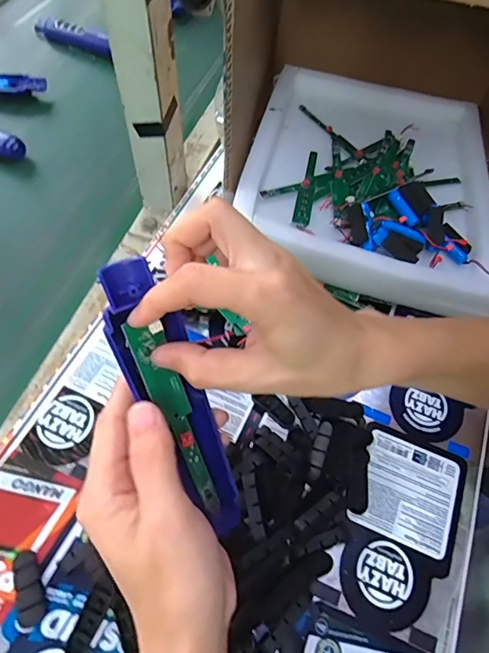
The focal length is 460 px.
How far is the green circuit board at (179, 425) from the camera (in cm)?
27.2
